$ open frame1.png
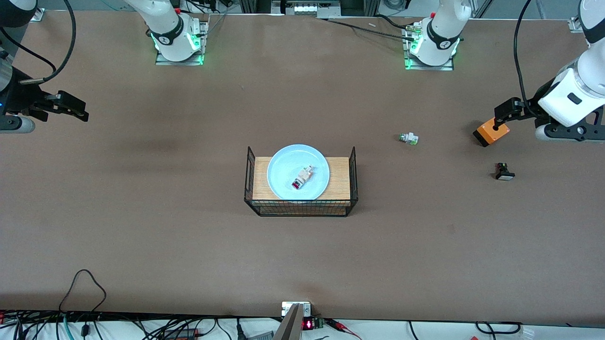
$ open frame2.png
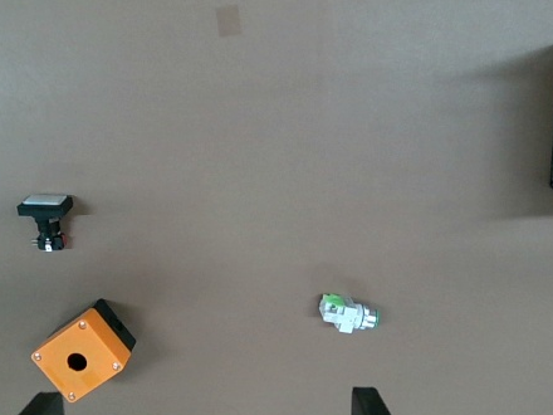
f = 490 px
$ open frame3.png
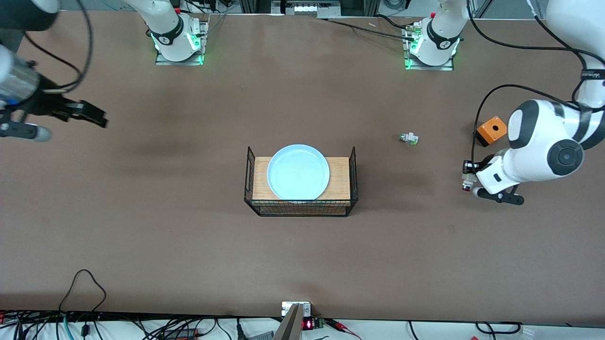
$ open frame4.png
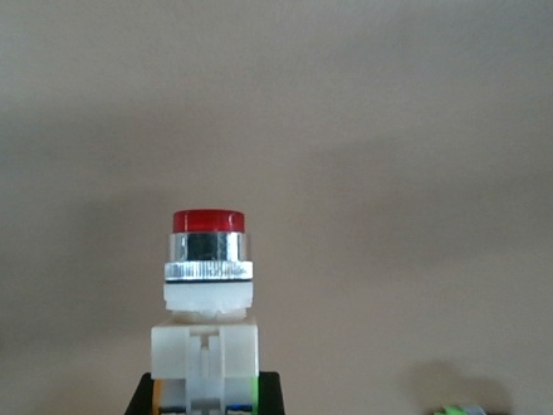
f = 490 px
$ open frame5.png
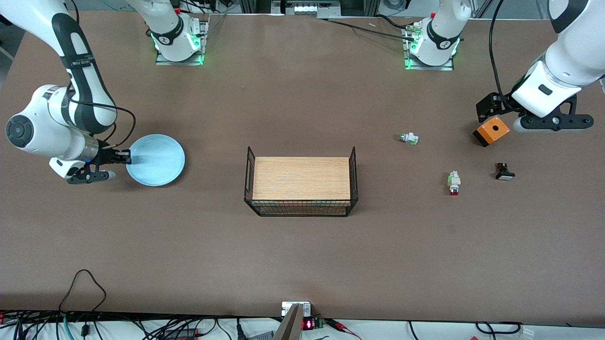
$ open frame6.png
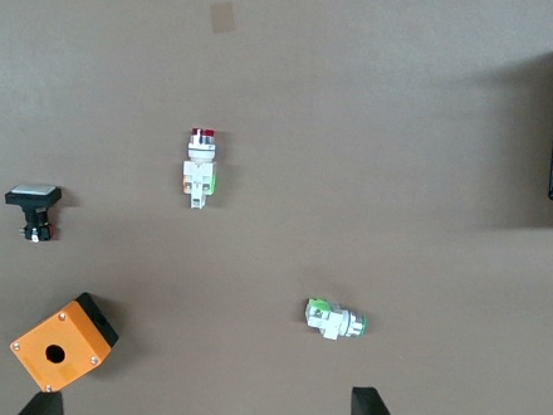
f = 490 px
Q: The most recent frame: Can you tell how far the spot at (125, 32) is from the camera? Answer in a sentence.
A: Seen from the camera, the spot at (125, 32) lies at a depth of 51.1 centimeters.
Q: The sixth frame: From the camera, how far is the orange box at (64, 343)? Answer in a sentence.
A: Judging by eye, the orange box at (64, 343) is 50.1 centimeters from the camera.
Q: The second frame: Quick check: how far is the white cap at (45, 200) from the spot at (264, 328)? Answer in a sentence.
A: The distance separating the white cap at (45, 200) and the spot at (264, 328) is roughly 29.1 centimeters.
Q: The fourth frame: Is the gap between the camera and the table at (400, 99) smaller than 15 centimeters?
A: nope
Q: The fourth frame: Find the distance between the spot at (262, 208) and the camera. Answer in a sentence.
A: The distance between the lens and the spot at (262, 208) is 26.8 centimeters.
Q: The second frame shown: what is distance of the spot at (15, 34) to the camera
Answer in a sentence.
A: The camera sees the spot at (15, 34) at a depth of 50.1 centimeters.
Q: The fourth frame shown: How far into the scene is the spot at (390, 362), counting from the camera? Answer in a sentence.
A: The camera is separated from the spot at (390, 362) by 31.1 centimeters.
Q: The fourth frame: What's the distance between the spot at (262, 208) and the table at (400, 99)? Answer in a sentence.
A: A straight line from the spot at (262, 208) to the table at (400, 99) would be 9.2 centimeters long.
